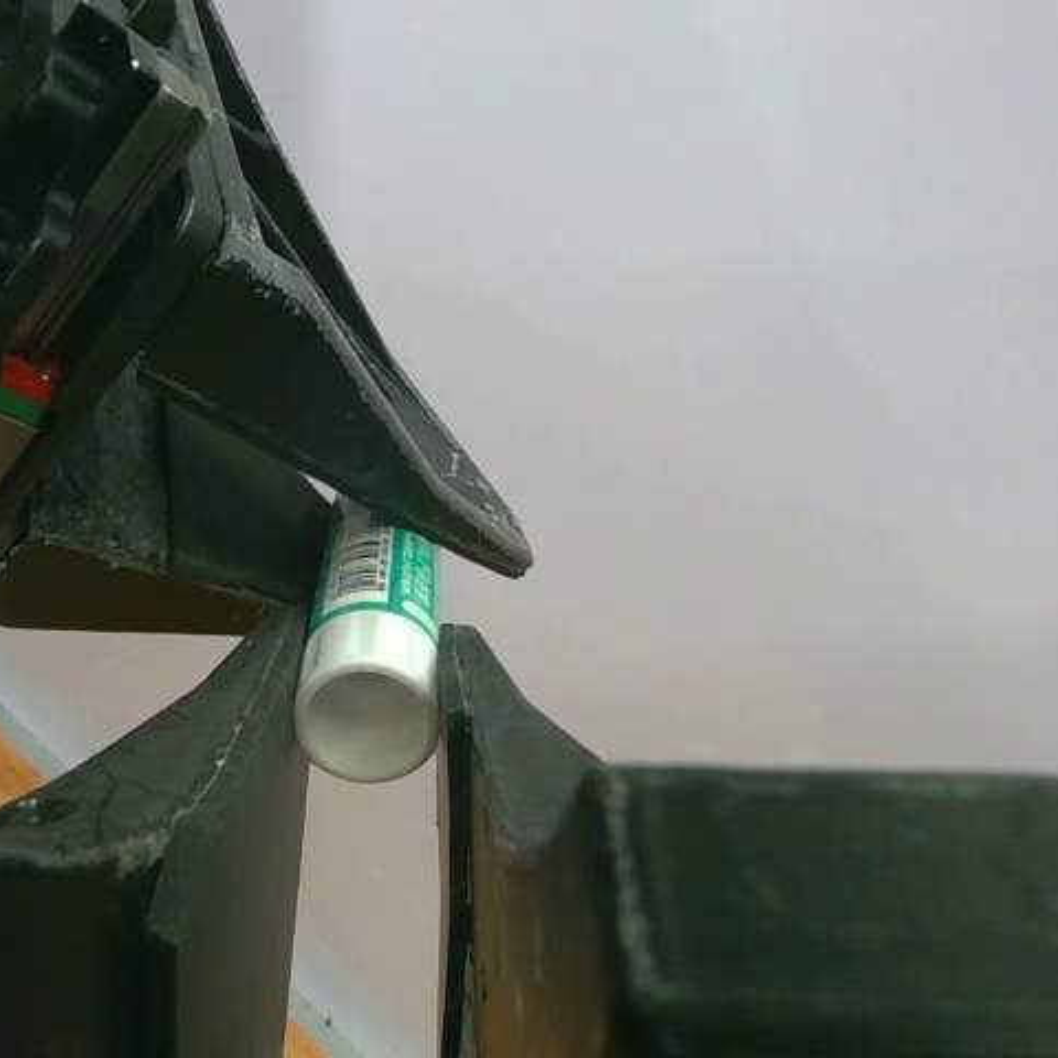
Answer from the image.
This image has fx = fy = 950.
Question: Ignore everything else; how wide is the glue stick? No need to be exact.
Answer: approximately 2 centimeters

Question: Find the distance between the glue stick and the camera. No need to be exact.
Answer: approximately 12 centimeters

